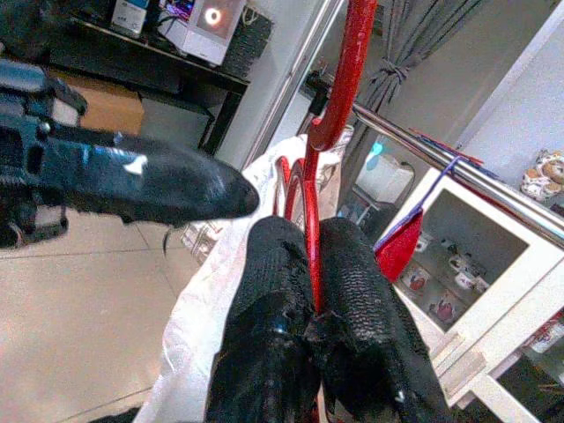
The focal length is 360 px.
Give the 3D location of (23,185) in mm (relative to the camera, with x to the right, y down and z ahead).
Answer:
(-88, -7, 120)

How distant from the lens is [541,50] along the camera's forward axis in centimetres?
104.4

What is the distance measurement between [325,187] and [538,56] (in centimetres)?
93.9

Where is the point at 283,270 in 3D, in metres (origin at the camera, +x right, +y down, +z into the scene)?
(0.000, 0.012, 0.069)

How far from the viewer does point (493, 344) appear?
0.908 m

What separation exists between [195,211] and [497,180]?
37.6 cm

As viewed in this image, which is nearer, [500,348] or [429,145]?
[429,145]

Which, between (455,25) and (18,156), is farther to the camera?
(455,25)

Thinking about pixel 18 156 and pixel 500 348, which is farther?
pixel 500 348

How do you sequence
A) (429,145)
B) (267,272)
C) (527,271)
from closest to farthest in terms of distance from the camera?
(267,272)
(429,145)
(527,271)

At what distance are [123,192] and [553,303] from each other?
3.326 ft

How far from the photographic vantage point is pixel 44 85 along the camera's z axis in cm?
12.6

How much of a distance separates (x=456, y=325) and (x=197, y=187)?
3.346 ft

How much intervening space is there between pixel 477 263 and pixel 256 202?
99.1cm

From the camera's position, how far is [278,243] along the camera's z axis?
0.077 metres

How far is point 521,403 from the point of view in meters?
0.890

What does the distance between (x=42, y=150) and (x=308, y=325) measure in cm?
11.2

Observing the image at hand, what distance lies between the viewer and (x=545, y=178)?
991 millimetres

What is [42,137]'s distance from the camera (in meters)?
0.122

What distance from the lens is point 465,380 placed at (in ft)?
3.098

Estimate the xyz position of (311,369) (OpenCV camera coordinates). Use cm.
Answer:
(0.5, 2.8, 6.2)

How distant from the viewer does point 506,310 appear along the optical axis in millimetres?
888

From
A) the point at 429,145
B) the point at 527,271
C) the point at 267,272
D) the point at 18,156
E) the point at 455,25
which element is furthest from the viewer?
the point at 455,25
